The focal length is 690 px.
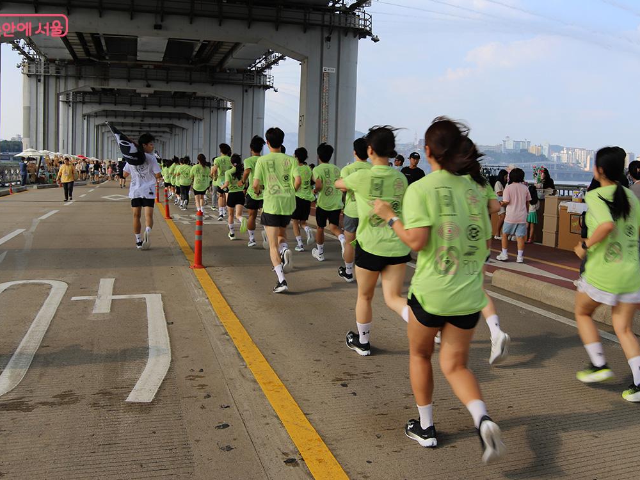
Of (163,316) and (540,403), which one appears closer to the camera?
(540,403)

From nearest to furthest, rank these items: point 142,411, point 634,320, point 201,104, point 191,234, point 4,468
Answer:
point 4,468
point 142,411
point 634,320
point 191,234
point 201,104

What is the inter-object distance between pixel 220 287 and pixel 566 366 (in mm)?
4692

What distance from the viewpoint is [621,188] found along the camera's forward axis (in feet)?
16.8

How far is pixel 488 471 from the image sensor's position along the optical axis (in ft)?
12.4

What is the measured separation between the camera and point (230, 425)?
4387mm

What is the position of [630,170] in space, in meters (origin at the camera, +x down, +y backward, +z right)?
(-0.96, -9.41, 4.29)

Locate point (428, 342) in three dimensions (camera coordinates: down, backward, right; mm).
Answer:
(584, -3909, 617)

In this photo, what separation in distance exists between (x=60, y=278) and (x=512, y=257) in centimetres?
845

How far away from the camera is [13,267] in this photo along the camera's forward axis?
1055 cm

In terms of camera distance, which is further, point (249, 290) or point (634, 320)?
point (249, 290)

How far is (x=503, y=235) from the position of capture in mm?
12830

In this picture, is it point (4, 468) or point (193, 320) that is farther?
point (193, 320)

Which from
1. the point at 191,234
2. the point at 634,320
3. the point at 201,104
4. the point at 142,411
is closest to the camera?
the point at 142,411

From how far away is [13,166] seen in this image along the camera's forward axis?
1683 inches

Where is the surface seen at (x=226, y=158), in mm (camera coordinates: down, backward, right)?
(-2168, -18413, -2487)

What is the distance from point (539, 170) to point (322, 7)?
19.3 meters

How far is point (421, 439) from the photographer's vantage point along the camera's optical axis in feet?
13.4

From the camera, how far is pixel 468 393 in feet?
12.3

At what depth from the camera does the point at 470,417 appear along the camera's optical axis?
4592 mm

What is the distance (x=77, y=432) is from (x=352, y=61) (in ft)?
105

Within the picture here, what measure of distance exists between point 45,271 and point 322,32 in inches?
1024

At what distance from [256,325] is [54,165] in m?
48.2
